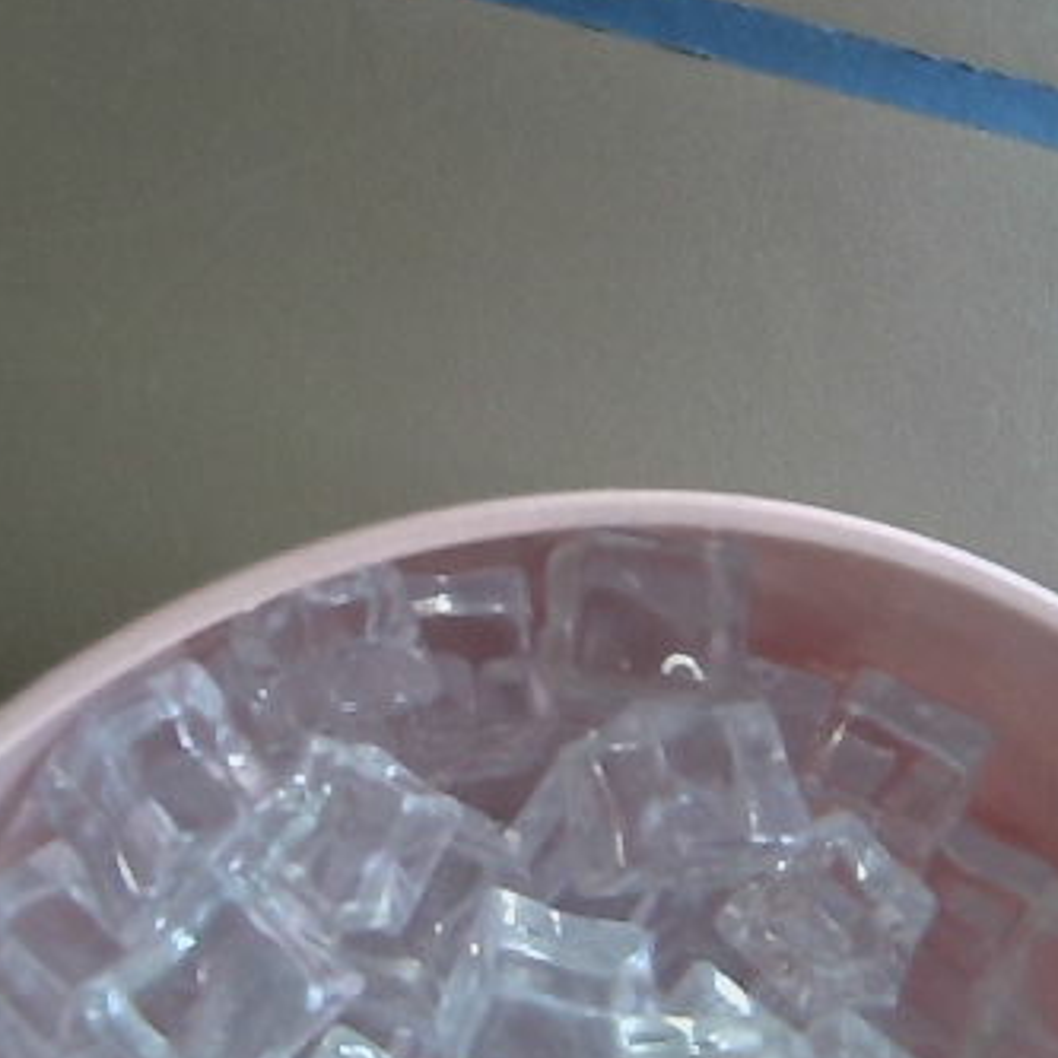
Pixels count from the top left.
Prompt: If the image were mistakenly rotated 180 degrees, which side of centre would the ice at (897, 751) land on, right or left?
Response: left

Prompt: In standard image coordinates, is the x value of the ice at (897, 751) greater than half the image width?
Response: yes

